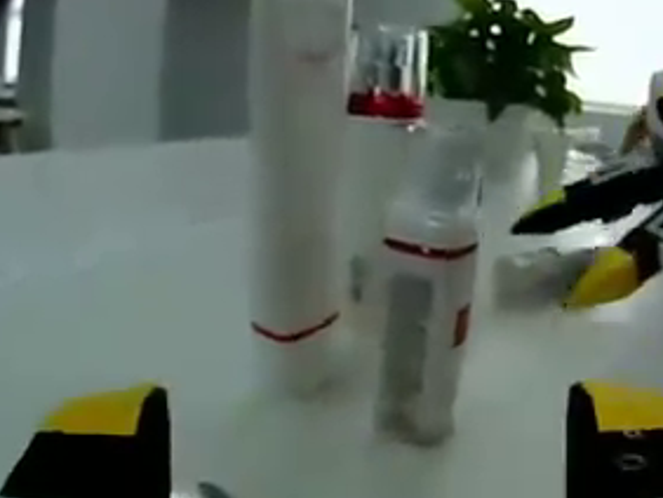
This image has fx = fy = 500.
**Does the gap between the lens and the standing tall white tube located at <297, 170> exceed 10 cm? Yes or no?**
Yes.

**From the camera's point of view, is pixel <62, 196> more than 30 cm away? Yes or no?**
Yes.

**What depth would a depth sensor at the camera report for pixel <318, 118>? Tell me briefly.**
Maybe 19 cm.

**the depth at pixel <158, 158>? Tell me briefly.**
Approximately 83 cm.

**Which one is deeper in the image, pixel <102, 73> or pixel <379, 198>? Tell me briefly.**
Pixel <102, 73>, I'd say.

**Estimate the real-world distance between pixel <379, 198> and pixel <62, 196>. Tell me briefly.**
Best guess: 45 cm.

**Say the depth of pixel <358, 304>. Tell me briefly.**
Somewhere near 28 cm.

